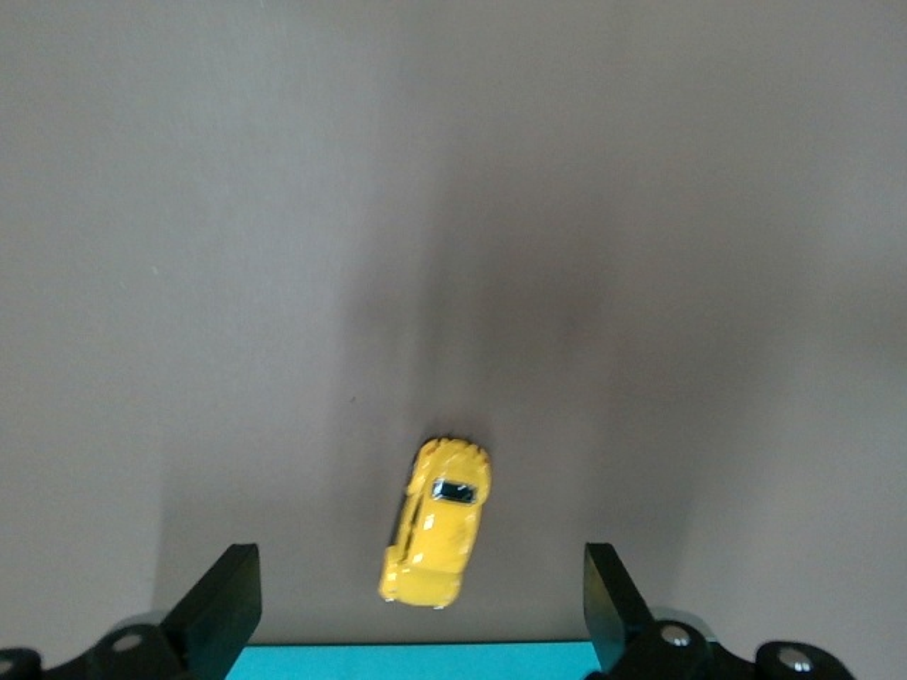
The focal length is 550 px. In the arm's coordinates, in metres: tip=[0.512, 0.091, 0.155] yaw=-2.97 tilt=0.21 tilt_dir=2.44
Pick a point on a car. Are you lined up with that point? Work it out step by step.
Car: pixel (438, 520)
Going straight down, the gripper lands at: (402, 388)
Error right in the image ≈ 0.016 m
Error up in the image ≈ -0.071 m
Image right, in the arm's axes = (cos(yaw), sin(yaw)) = (cos(-2.97), sin(-2.97)) = (-0.985, -0.171)
Image up, in the arm's axes = (-sin(yaw), cos(yaw)) = (0.171, -0.985)
Move = error right * image right + error up * image up = 0.016 * (-0.985, -0.171) + (-0.071) * (0.171, -0.985) = (-0.028, 0.067) m
New position = tip + move = (0.512, 0.091) + (-0.028, 0.067) = (0.484, 0.158) m
Length of the move = sqrt((-0.028)^2 + 0.067^2) = 0.073 m
Lined up (within 0.02 m)? 0.073 >= 0.02, so no
